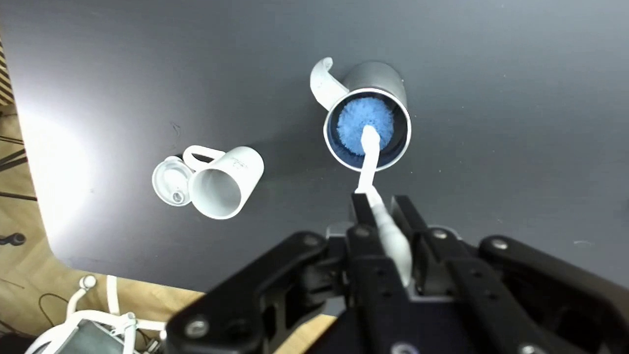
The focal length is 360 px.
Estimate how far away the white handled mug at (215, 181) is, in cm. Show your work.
Physical span ≈ 10.3 cm
Endpoints: (188, 181), (256, 183)
Span in pixels = √((256 − 188)² + (183 − 181)²) = 68 px
Depth = focal length × physical span ÷ span in pixels = 360 × 10.3 ÷ 68 = 54.5 cm
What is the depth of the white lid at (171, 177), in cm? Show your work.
Physical span ≈ 9.2 cm
Endpoints: (169, 204), (173, 156)
Span in pixels = √((173 − 169)² + (204 − 156)²) = 48 px
Depth = focal length × physical span ÷ span in pixels = 360 × 9.2 ÷ 48 = 69.0 cm
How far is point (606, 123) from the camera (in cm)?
52.3
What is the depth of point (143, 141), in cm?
65.7
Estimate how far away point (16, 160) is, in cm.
139.3
